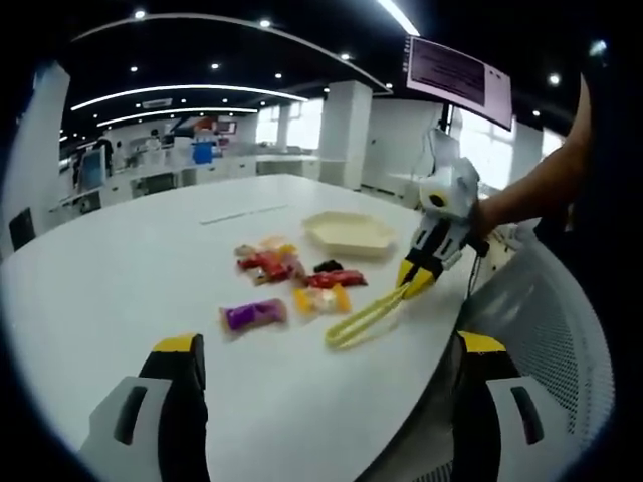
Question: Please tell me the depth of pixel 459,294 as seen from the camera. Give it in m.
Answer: Somewhere near 0.328 metres.

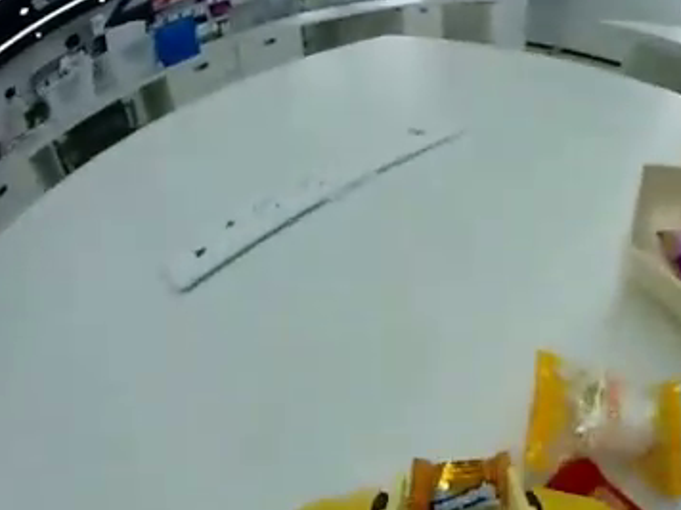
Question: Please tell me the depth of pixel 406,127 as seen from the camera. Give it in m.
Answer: Somewhere near 0.406 metres.

